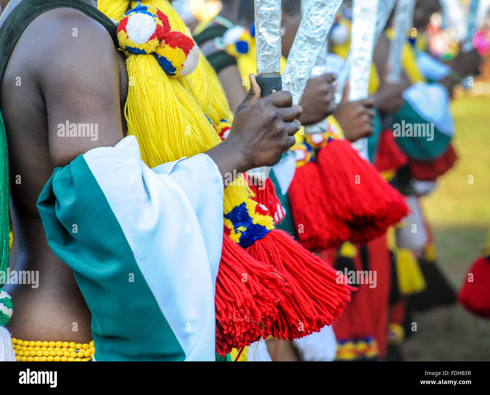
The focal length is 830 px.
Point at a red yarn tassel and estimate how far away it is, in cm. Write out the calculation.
Pixel: (245, 298)
Opposite edges: (239, 348), (246, 251)
Apparent size = √((246 - 239)² + (348 - 251)²) = 97 px
Actual size ≈ 16.0 cm
Depth = focal length × actual size / apparent size = 830 × 16.0 / 97 = 136.9 cm
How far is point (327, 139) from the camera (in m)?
1.936
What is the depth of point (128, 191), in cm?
128.6
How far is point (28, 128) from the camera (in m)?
1.371
